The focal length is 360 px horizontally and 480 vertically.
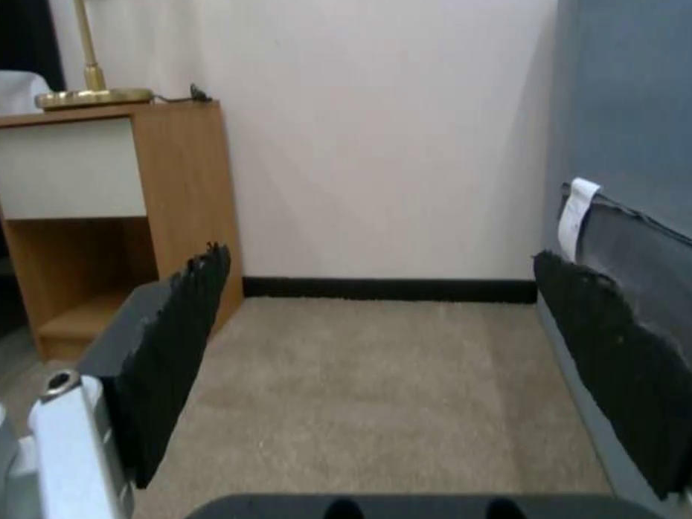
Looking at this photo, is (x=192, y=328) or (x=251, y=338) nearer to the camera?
(x=192, y=328)

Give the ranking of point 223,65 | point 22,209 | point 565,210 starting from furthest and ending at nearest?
point 223,65 > point 22,209 > point 565,210

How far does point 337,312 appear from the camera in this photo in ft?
3.247

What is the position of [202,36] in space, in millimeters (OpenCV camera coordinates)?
(-386, -451, 980)

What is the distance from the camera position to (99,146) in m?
0.722

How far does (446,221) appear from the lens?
0.948 metres

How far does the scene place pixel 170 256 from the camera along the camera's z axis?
2.611ft

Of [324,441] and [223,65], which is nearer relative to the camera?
[324,441]

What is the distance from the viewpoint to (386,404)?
0.692 m

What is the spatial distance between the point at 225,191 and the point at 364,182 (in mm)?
386

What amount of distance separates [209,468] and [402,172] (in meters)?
0.665

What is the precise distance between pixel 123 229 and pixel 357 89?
78.1 centimetres

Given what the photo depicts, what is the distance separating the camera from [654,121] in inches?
25.44

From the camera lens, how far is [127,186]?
0.735m

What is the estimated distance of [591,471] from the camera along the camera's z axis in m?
0.530

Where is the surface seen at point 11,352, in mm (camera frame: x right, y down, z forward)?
(-878, 184, 960)

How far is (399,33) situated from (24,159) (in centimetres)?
84.7

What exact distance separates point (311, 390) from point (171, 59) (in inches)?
31.37

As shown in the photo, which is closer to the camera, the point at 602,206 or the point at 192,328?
the point at 192,328

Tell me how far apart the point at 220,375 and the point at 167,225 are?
270mm

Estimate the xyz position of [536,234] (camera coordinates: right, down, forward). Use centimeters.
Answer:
(47.8, -4.7, 90.8)

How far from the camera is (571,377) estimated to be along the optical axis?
0.675 metres

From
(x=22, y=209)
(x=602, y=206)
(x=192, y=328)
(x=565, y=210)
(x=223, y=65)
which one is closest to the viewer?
(x=192, y=328)
